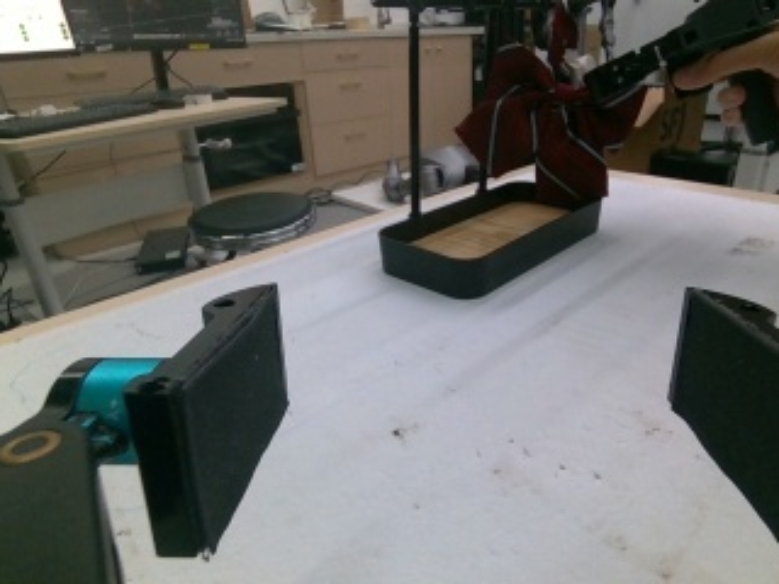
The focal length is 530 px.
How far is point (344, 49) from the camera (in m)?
2.772
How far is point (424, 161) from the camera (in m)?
2.540
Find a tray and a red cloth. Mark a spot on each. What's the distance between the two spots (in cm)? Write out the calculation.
Tray: at (480, 239), depth ≈ 44.3 cm
Red cloth: at (534, 125), depth ≈ 44.9 cm
Difference in the image plane ≈ 10.9 cm
Depth difference = 44.9 − 44.3 = 0.6 cm
Straight-line distance = √(difference in the image plane² + depth difference²) = √(10.9² + 0.6²) = 10.9 cm
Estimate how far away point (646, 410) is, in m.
0.252
